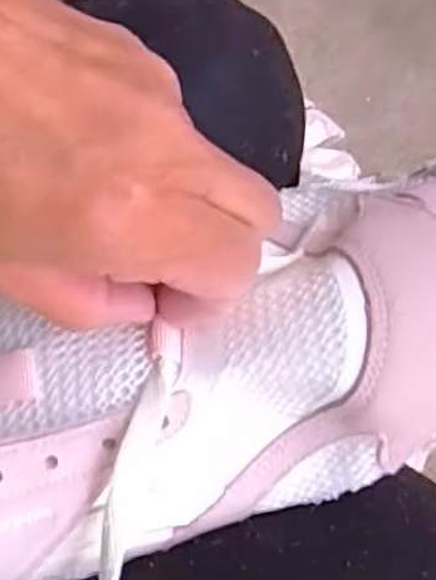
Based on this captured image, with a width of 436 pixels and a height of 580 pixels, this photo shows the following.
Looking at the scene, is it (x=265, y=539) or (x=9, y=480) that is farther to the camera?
(x=265, y=539)

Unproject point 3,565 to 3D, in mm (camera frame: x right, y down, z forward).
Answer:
(-67, 86, 220)

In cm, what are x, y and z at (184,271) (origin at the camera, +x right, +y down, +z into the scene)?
(-0.8, -0.4, 17.0)

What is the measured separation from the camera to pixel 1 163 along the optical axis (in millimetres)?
149

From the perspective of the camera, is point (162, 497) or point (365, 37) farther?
point (365, 37)

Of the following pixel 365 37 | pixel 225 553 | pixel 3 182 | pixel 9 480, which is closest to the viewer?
pixel 3 182

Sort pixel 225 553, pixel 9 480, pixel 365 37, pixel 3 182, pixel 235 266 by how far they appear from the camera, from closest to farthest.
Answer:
pixel 3 182 < pixel 235 266 < pixel 9 480 < pixel 225 553 < pixel 365 37

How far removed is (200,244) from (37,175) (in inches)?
1.61

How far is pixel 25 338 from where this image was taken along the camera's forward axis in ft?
0.707

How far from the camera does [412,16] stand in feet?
2.672

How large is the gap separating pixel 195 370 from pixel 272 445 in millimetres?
33

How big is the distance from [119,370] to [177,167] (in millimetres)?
73

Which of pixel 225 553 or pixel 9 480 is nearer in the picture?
pixel 9 480

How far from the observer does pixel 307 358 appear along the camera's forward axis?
0.648 feet

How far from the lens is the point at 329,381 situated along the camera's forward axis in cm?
19.8

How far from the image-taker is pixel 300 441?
8.48 inches

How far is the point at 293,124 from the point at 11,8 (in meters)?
0.142

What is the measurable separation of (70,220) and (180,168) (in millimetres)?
28

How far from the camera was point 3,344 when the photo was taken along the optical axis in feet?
0.714

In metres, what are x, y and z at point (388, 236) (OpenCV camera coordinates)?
(0.050, -0.015, 0.212)

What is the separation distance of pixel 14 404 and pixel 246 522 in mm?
83

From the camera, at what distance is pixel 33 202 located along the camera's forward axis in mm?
149

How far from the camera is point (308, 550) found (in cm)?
21.7
